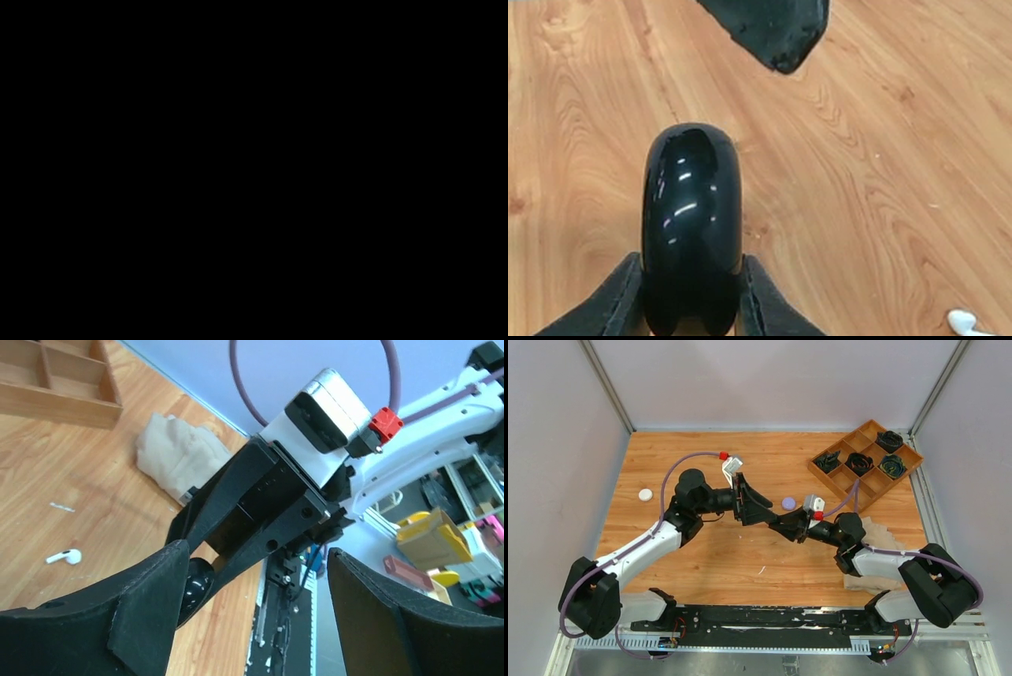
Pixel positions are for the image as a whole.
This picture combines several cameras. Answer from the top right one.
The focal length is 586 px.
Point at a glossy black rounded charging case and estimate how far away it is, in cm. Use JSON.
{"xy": [688, 228], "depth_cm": 11.0}
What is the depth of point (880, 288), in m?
0.371
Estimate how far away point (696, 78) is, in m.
0.547
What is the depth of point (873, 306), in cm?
36.1
